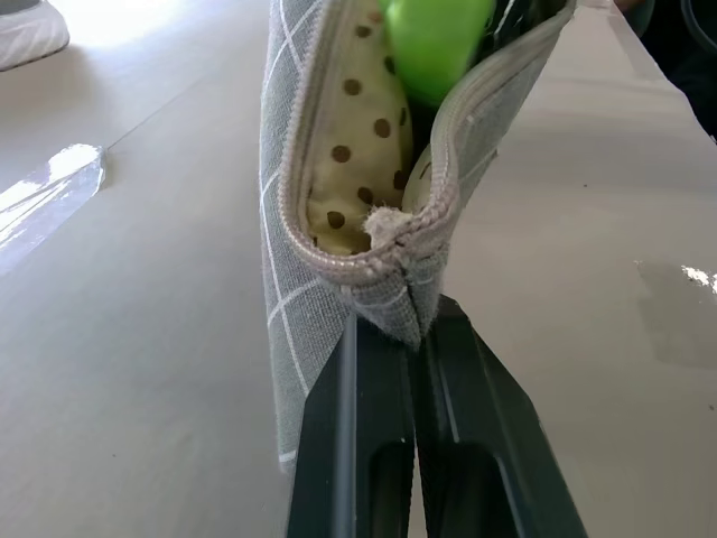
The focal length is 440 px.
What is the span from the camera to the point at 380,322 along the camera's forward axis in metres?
0.07

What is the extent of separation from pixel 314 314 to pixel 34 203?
0.20 meters

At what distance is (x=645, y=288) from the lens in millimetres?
166

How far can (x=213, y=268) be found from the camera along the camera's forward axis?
178mm

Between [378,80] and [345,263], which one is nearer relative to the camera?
[345,263]

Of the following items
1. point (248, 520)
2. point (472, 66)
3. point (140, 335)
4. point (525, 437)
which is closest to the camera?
point (525, 437)

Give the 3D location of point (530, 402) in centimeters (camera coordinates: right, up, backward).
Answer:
(2.5, -1.8, -6.3)

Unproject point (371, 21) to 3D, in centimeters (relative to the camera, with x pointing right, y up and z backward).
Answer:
(0.3, 5.0, -8.5)

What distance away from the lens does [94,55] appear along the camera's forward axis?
0.39m

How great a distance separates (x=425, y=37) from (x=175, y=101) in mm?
264

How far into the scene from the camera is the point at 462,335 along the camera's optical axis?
0.233 ft

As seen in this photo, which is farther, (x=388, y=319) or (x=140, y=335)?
(x=140, y=335)

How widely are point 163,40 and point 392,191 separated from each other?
39.9 centimetres

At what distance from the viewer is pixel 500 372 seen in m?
0.07

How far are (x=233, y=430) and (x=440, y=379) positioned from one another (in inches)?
3.42

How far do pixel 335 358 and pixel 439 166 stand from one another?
3.3 cm

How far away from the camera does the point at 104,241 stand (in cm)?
19.5

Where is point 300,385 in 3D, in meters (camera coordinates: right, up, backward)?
(-0.013, -0.027, -0.111)

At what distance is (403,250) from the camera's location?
60 millimetres

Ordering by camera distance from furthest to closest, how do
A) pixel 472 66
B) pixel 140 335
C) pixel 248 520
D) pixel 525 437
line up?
pixel 140 335 > pixel 248 520 > pixel 472 66 > pixel 525 437

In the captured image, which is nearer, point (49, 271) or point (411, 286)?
point (411, 286)

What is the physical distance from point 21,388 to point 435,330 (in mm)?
144

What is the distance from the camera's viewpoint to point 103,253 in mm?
190
